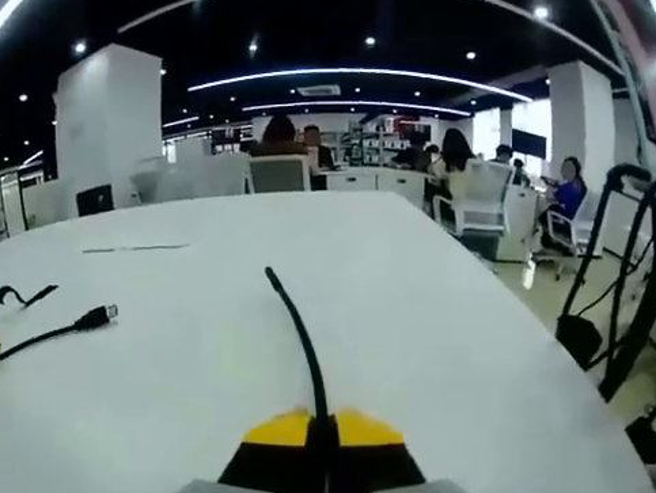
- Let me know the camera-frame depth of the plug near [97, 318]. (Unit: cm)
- 20.6cm
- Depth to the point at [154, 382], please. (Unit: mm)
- 150mm
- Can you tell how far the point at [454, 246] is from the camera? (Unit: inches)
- 16.3in
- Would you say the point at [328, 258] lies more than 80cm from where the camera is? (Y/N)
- N
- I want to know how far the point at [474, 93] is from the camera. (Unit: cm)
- 491.2cm
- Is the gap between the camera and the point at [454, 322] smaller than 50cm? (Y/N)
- Y
